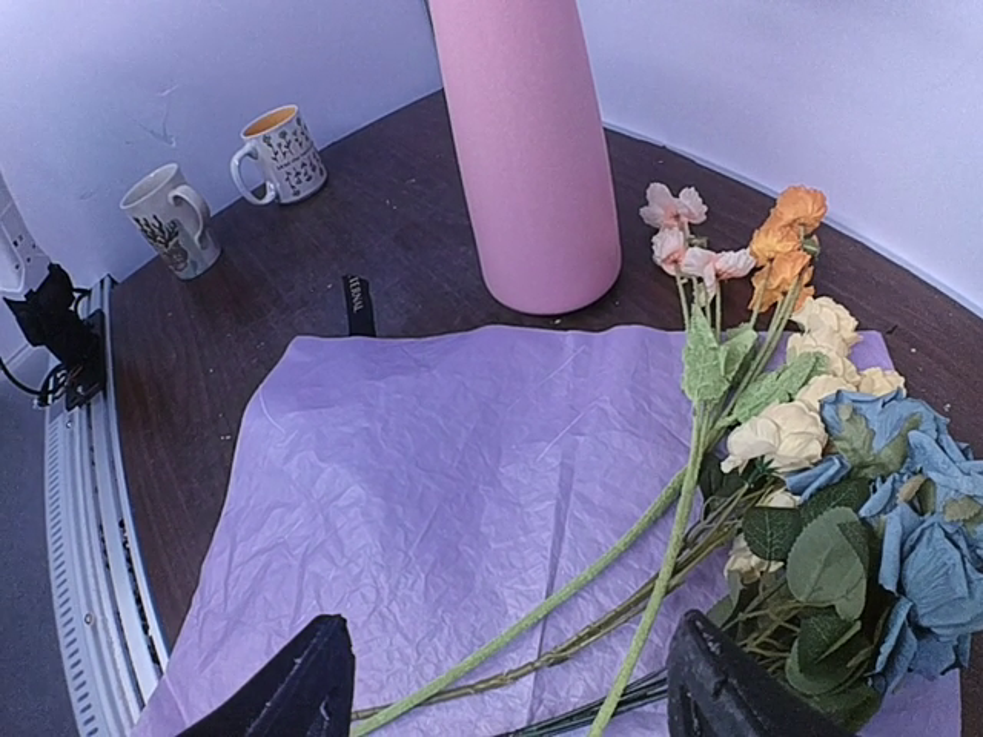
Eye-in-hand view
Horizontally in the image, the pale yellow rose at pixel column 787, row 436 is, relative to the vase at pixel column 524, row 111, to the right.
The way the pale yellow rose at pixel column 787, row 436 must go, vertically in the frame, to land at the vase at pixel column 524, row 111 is up.
